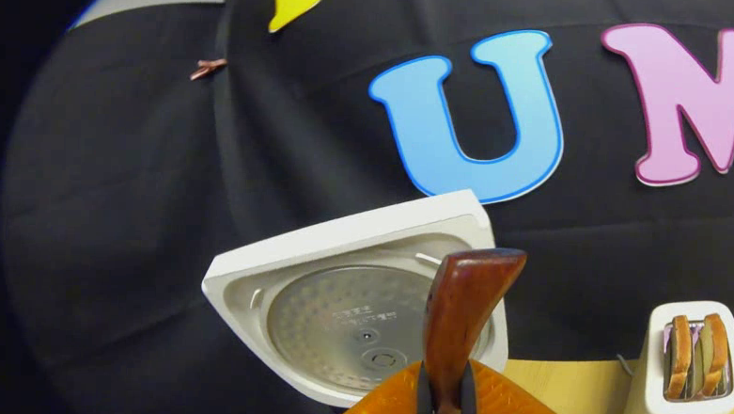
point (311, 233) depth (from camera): 0.215 meters
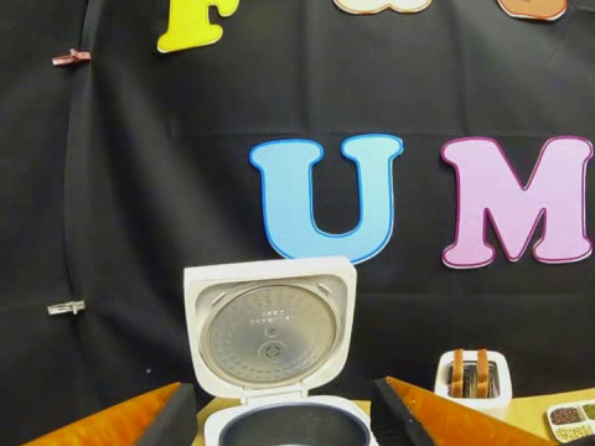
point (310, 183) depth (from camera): 0.854 meters
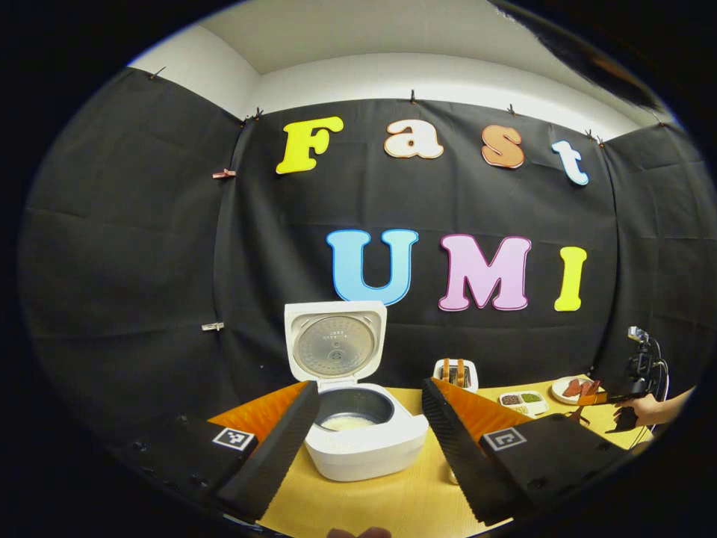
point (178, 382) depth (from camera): 0.617 meters
